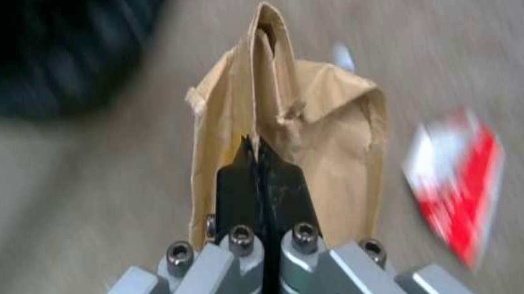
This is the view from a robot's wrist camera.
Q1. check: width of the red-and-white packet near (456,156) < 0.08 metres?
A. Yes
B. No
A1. B

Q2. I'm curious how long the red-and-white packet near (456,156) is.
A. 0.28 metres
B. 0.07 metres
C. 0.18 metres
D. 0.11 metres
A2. C

